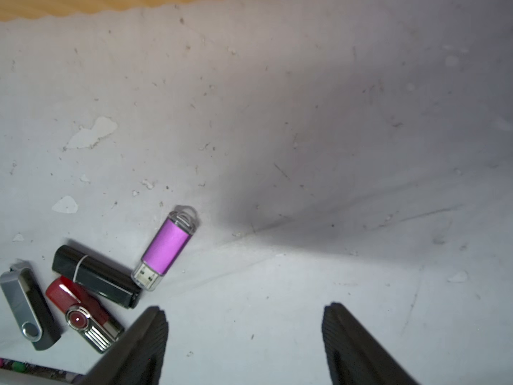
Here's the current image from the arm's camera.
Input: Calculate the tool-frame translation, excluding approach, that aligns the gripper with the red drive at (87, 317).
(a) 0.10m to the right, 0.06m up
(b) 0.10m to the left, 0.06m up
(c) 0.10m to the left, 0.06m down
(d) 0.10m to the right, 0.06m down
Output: c
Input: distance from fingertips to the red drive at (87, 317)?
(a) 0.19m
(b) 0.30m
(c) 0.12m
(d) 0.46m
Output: c
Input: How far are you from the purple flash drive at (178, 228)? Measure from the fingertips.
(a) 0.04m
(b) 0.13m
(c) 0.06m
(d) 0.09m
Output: c
